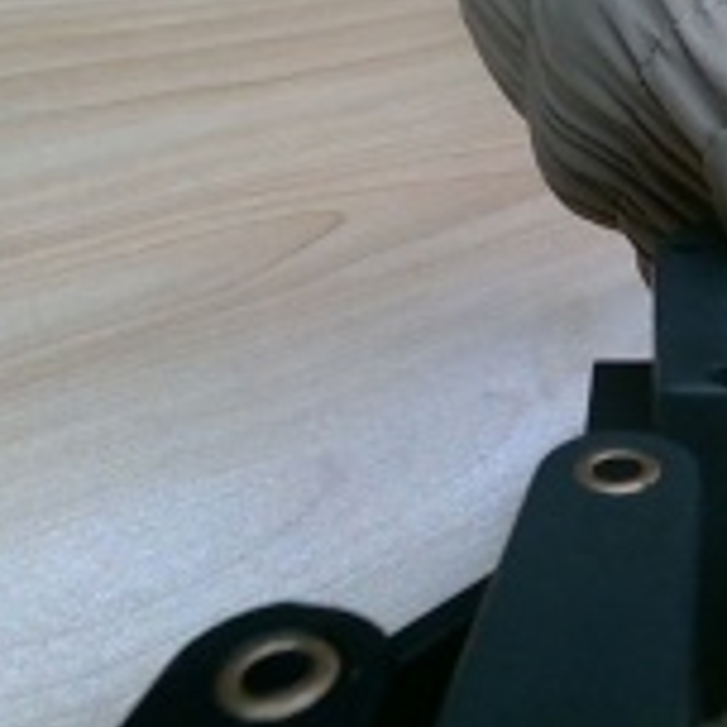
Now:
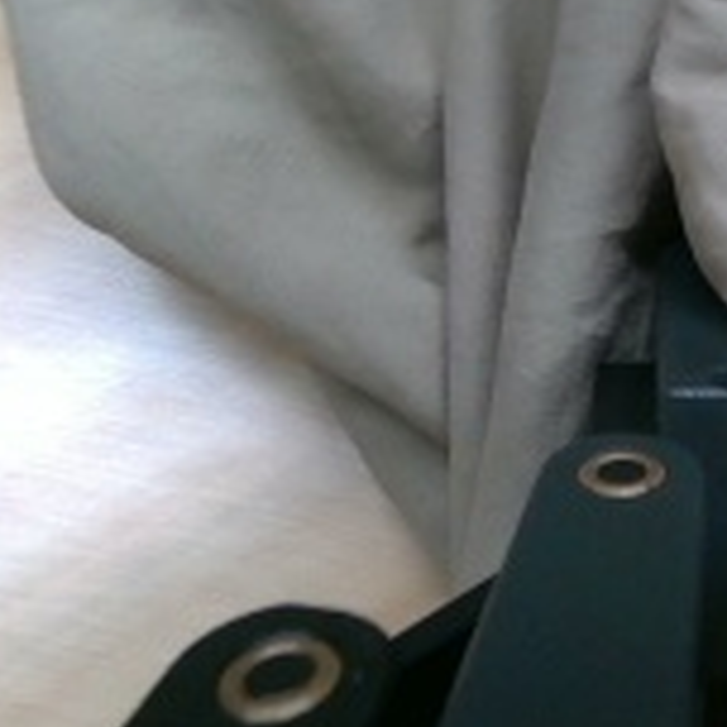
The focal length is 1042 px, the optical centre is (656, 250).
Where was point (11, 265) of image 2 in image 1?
hidden
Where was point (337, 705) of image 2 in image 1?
on the gripper
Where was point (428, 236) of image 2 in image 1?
out of view
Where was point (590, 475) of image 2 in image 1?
on the gripper
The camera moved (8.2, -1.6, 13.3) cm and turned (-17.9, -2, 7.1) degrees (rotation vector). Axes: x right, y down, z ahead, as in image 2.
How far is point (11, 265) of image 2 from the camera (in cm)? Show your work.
Match in image 1: hidden, so can't triangulate
Depth ≈ 10.8 cm
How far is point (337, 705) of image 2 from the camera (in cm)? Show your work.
Match in image 1: it moves with the camera, so can't triangulate
Depth ≈ 5.4 cm
